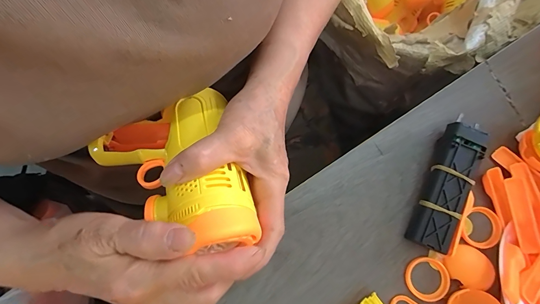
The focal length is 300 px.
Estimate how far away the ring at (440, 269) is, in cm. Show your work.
Opposite edges: (404, 279), (450, 279)
Actual span ~ 3.9 cm
Span in pixels = 450 - 404 = 46 px
Depth = focal length * actual span / span in pixels = 300 * 3.9 / 46 = 25.4 cm
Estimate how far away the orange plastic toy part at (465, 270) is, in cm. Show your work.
Opposite edges: (445, 256), (491, 286)
Actual span ~ 4.6 cm
Span in pixels = sqrt((491 - 445)**2 + (286 - 256)**2) = 55 px
Depth = focal length * actual span / span in pixels = 300 * 4.6 / 55 = 25.1 cm
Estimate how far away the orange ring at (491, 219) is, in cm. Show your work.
Opposite edges: (481, 206), (481, 249)
Actual span ~ 3.7 cm
Span in pixels = 249 - 206 = 43 px
Depth = focal length * actual span / span in pixels = 300 * 3.7 / 43 = 25.8 cm
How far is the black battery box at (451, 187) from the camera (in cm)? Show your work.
Opposite edges: (469, 125), (424, 246)
Actual span ~ 11.2 cm
Span in pixels = sqrt((469 - 424)**2 + (246 - 125)**2) = 129 px
Depth = focal length * actual span / span in pixels = 300 * 11.2 / 129 = 26.0 cm
